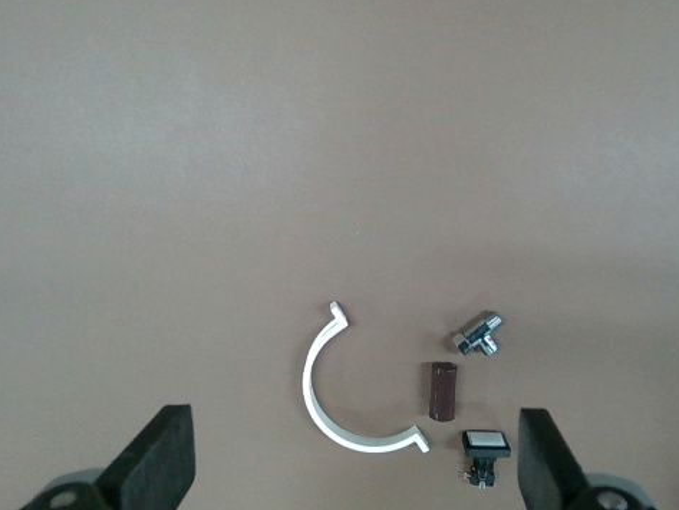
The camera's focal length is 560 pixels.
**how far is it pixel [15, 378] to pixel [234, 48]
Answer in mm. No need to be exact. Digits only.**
443

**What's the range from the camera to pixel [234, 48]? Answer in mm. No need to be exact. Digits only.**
610

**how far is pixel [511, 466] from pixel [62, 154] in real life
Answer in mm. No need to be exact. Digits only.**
623

